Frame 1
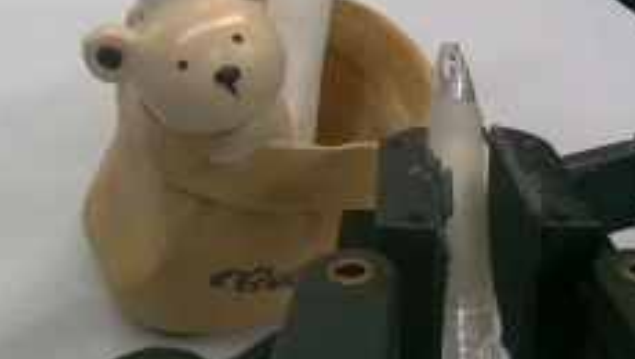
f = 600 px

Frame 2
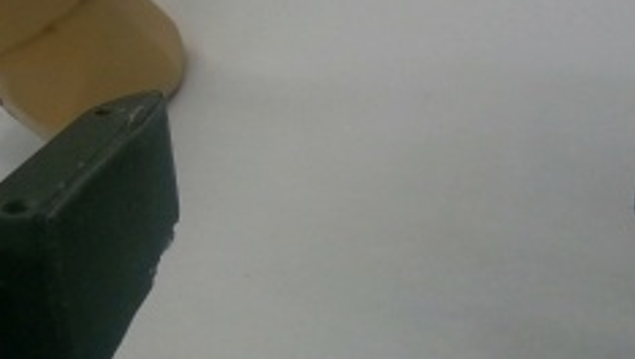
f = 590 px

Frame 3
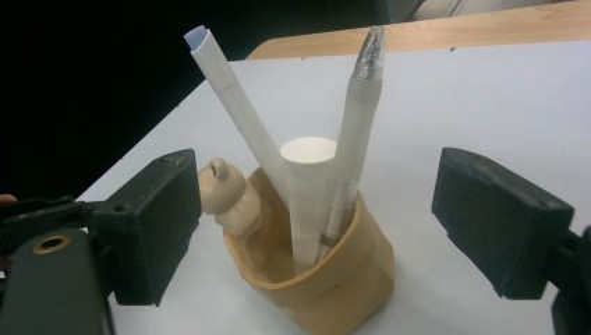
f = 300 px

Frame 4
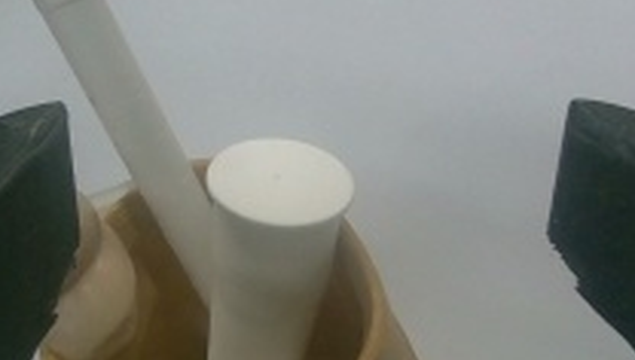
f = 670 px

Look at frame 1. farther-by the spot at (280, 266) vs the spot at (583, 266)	8.1cm
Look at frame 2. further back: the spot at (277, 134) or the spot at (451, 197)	the spot at (277, 134)
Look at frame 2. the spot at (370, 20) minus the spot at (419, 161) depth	4.5cm
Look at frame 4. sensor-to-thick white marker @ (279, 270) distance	11.9cm
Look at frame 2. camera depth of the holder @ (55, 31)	19.9cm
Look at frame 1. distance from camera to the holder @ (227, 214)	13.9cm
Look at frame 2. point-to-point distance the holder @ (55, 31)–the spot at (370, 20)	11.3cm
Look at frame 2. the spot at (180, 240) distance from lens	20.3cm
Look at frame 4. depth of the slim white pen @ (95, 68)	12.9cm
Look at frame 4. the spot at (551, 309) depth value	19.4cm
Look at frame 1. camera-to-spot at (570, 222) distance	7.2cm
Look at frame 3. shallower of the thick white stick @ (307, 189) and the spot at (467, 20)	the thick white stick @ (307, 189)
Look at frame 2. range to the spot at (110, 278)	8.1cm
